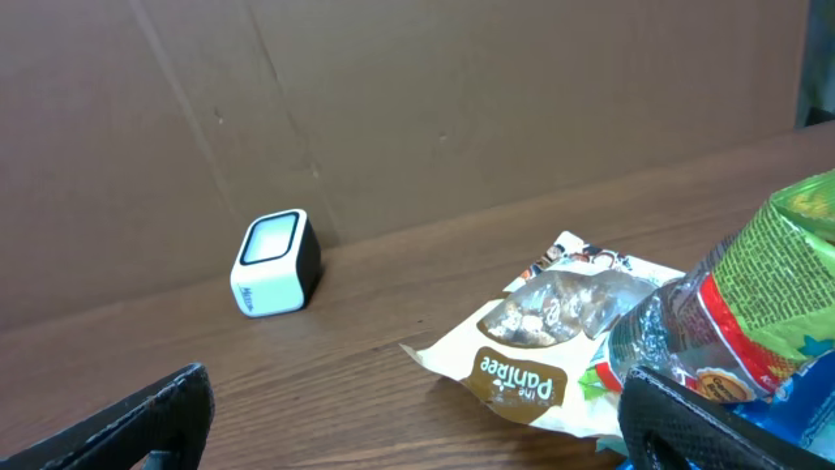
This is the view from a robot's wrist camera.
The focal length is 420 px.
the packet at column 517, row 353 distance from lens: 30.4 cm.
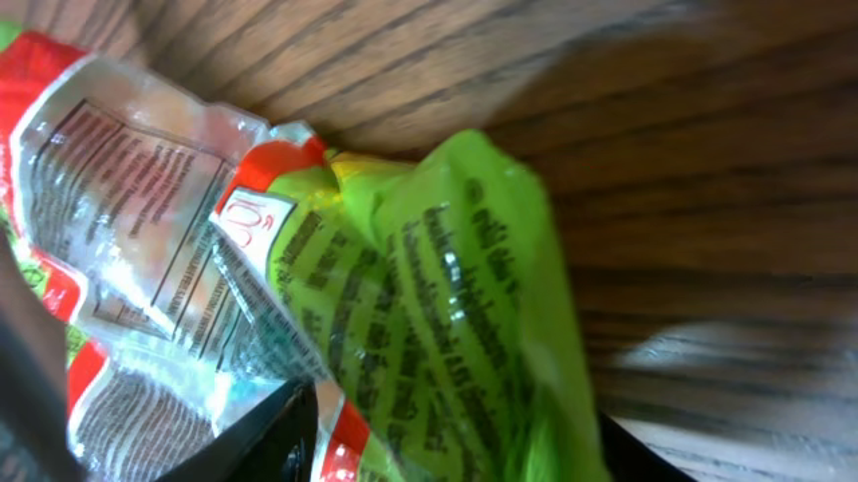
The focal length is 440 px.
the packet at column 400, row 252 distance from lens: 7.5 cm.
